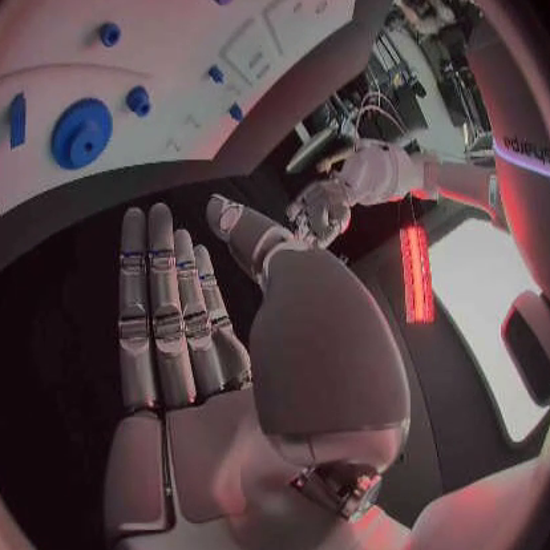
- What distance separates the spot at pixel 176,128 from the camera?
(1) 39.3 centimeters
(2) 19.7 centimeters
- 2
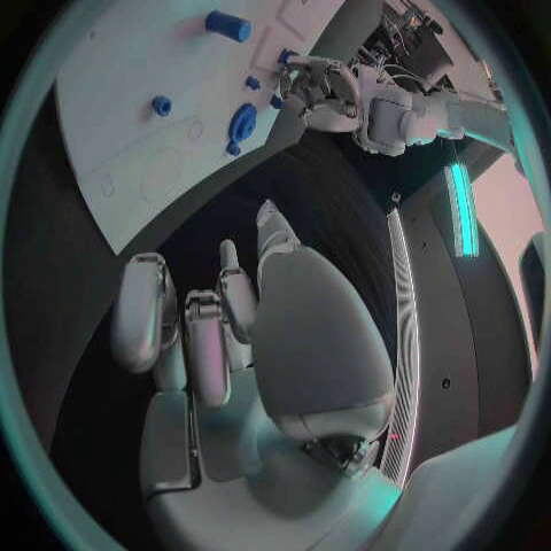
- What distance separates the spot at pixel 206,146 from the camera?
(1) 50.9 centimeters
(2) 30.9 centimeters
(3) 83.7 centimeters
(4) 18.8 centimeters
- 4
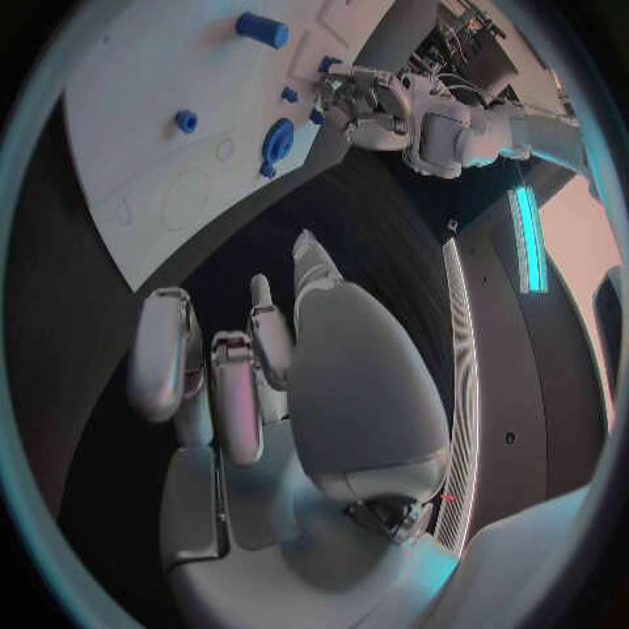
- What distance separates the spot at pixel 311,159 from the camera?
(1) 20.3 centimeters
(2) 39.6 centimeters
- 2
